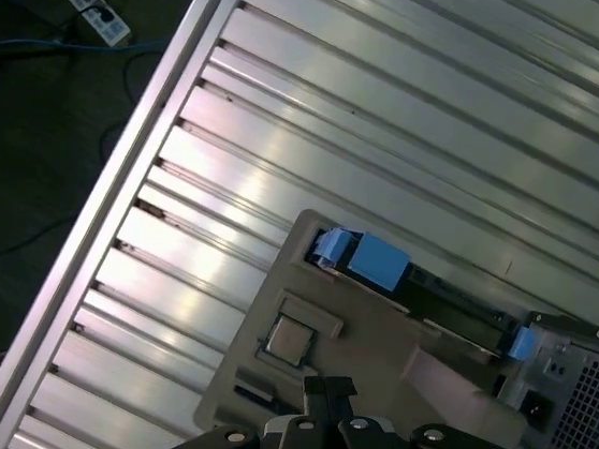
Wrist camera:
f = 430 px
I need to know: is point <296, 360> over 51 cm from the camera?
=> no
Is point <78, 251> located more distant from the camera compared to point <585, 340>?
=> yes
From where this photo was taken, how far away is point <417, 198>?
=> 38.0 cm, roughly.
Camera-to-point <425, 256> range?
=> I'd say 37.7 cm.
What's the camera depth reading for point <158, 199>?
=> Depth: 37.1 cm.
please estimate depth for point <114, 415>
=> Maybe 36.0 cm.
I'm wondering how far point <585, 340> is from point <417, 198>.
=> That's roughly 16.7 cm.
